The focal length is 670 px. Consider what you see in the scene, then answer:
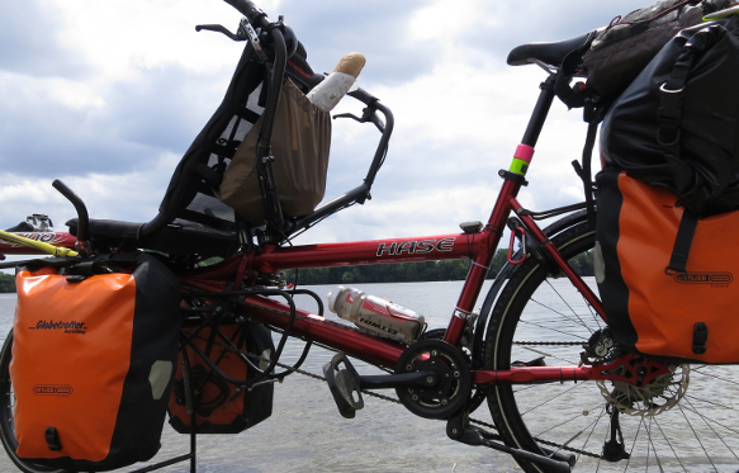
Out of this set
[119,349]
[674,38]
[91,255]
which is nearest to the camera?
[674,38]

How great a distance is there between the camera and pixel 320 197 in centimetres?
317

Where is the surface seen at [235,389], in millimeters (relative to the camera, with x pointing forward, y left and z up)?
(3311, 658, -750)

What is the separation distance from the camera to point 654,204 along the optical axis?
7.27ft

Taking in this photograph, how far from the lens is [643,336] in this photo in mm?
2266

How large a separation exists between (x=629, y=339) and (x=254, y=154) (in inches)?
64.5

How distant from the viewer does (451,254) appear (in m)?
2.92

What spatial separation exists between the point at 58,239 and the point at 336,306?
1.41 m

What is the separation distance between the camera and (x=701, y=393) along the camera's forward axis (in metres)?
4.45

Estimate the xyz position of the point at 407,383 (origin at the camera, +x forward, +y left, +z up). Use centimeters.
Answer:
(272, -15, -59)

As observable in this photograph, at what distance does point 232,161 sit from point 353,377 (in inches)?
41.0

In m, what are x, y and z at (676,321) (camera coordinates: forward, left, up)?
(2.20, -1.00, -0.28)

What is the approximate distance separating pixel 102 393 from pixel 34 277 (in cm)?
64

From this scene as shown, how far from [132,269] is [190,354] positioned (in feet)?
2.21

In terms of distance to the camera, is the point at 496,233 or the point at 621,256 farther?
the point at 496,233

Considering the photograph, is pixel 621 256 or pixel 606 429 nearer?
pixel 621 256

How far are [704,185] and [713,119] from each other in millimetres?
205

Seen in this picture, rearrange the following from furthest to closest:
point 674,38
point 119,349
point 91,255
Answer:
1. point 91,255
2. point 119,349
3. point 674,38

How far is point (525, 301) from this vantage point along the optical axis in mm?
2761

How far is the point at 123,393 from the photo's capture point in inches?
101

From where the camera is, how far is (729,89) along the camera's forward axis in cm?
202

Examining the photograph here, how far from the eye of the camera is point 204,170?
2865 mm

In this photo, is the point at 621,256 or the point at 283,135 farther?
the point at 283,135
